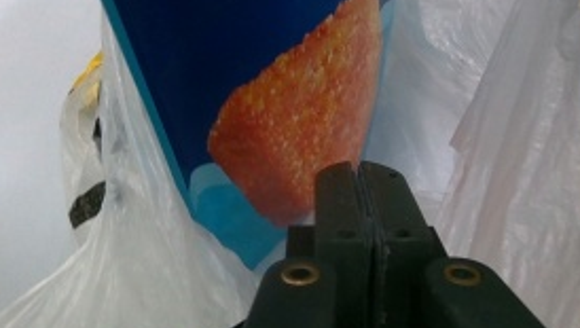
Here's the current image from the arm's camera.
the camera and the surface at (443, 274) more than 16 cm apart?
No
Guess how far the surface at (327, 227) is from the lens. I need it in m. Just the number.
0.081
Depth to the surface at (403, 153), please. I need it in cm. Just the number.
21.8
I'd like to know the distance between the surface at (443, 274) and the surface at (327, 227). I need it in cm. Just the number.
2.2
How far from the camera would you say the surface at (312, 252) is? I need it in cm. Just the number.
8.4
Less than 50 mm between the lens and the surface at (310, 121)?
No
